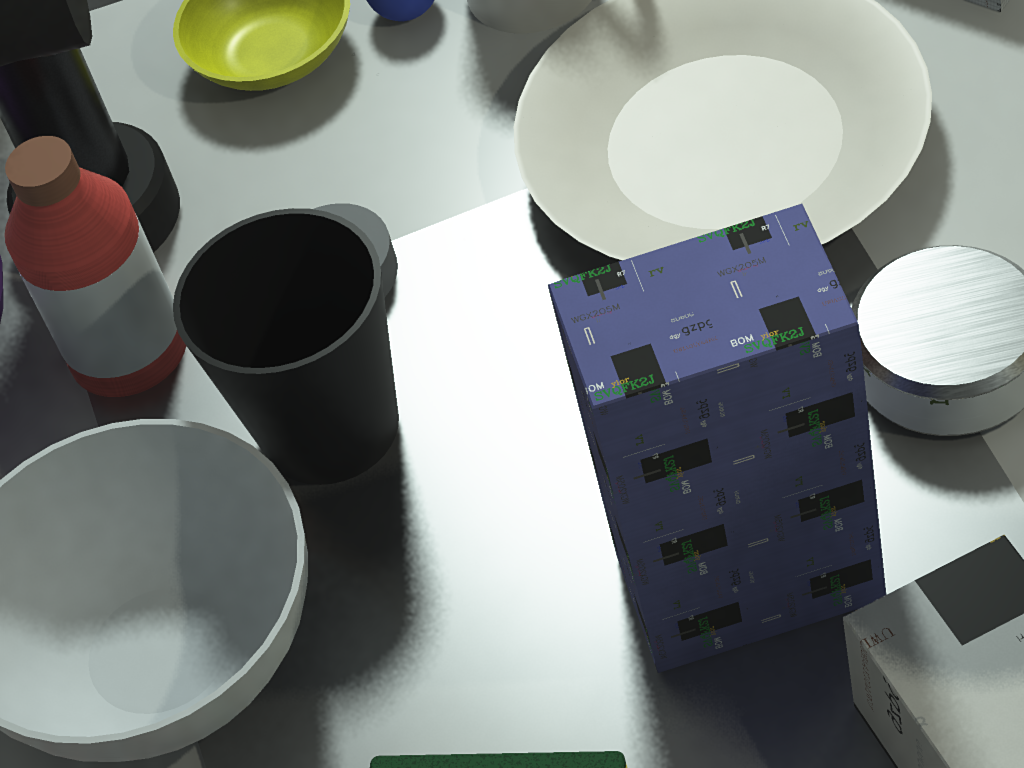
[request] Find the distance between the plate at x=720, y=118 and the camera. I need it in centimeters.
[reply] Roughly 119.2 cm.
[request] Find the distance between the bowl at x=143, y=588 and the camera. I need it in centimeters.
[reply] Roughly 108.0 cm.
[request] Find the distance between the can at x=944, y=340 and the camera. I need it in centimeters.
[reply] Roughly 104.8 cm.
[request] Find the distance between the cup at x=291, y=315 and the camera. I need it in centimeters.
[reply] Roughly 111.1 cm.
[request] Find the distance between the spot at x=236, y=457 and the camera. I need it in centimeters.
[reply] Roughly 105.1 cm.
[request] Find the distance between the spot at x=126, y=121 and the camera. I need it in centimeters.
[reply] Roughly 127.3 cm.
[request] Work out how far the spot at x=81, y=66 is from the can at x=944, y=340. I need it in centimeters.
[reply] It comes to 41.7 cm.
